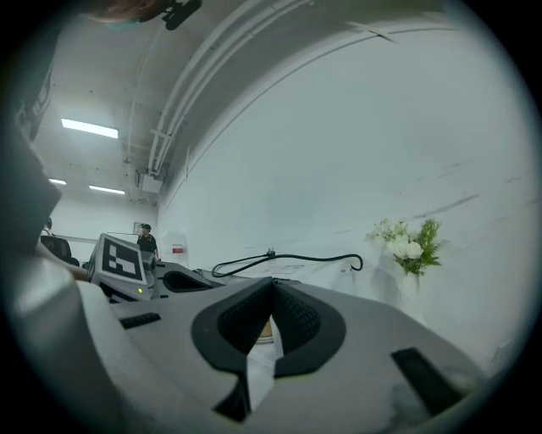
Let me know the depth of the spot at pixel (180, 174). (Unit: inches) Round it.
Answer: roughly 82in
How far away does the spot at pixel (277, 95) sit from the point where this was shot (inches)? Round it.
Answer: roughly 29in
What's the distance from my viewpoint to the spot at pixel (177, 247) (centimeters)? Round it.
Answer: roughly 140cm
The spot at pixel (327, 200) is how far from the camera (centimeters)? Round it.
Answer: roughly 47cm
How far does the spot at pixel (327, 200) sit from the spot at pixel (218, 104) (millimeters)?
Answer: roughly 2183mm
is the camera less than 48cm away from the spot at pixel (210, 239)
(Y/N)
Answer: N
